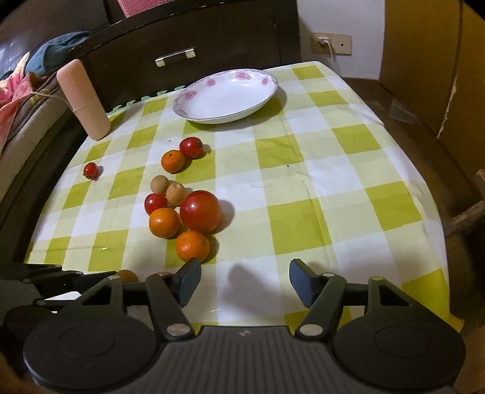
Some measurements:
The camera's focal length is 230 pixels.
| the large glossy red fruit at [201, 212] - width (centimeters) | 4.1 |
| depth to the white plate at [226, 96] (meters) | 0.381 |
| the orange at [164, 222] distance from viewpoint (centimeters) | 22.0 |
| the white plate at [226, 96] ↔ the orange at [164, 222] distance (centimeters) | 27.9 |
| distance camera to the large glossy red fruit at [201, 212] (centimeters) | 20.8 |
